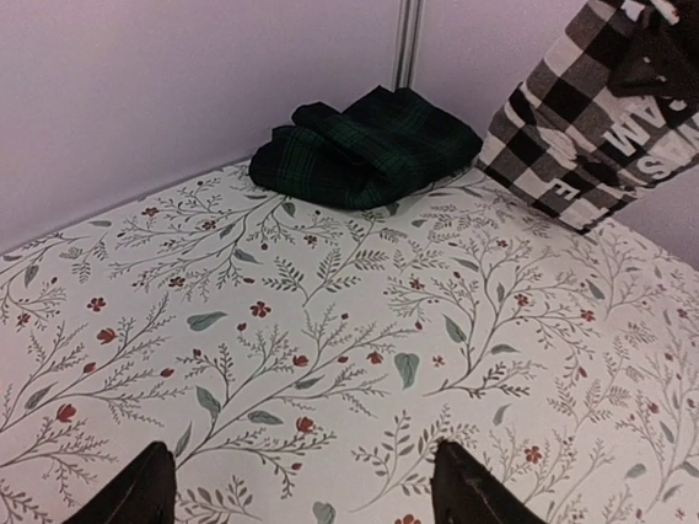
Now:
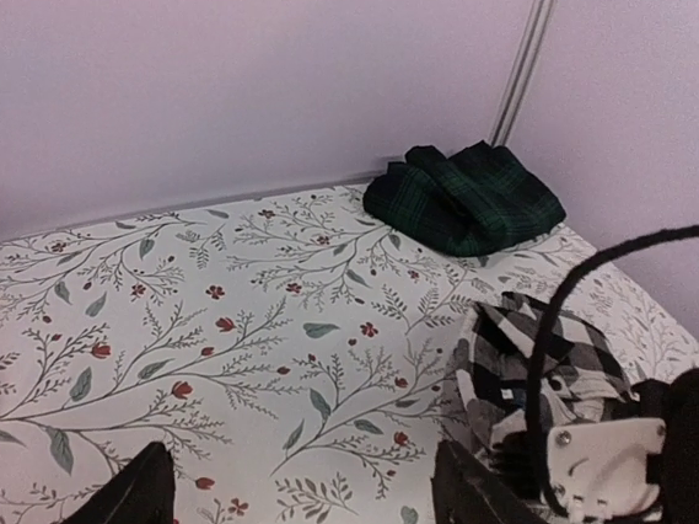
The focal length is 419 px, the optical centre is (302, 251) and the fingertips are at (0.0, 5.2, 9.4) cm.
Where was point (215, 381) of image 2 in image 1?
[98, 398]
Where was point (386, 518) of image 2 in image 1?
[296, 519]
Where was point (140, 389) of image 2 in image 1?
[28, 420]
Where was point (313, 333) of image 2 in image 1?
[198, 326]
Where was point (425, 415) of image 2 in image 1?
[332, 392]
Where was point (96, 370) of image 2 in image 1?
out of view
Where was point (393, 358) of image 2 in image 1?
[290, 335]
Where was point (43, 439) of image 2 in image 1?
out of view
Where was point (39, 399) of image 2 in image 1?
out of view
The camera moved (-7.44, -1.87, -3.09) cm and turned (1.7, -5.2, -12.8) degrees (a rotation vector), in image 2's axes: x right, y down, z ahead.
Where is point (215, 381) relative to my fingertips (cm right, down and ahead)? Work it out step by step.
In image 1: (98, 398)
Lens distortion: too large to triangulate
Depth by eye ≈ 29.8 cm
Right of the camera ≈ -6.5 cm
Down from the camera ≈ 9.7 cm
Offset = (right, down, depth) - fingertips = (-6.5, 9.7, 29.8) - (0.0, 5.2, 9.4) = (-6.5, 4.5, 20.4) cm
Would closing now pinch that exact spot? no
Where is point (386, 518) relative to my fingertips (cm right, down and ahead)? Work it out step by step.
In image 1: (296, 519)
Lens distortion: too large to triangulate
Depth by eye ≈ 23.3 cm
Right of the camera ≈ 5.5 cm
Down from the camera ≈ 17.4 cm
Offset = (right, down, depth) - fingertips = (5.5, 17.4, 23.3) - (0.0, 5.2, 9.4) = (5.5, 12.2, 13.9) cm
Would closing now pinch that exact spot? no
